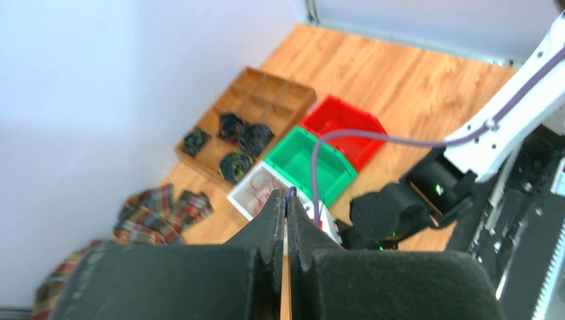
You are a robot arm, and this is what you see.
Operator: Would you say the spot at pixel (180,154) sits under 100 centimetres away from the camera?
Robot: yes
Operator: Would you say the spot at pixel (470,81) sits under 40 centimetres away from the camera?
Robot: no
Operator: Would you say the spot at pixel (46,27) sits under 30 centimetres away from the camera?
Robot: no
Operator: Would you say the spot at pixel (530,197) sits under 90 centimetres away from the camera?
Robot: yes
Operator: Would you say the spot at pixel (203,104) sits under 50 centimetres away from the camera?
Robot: no
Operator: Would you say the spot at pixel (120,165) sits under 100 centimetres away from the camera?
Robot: yes
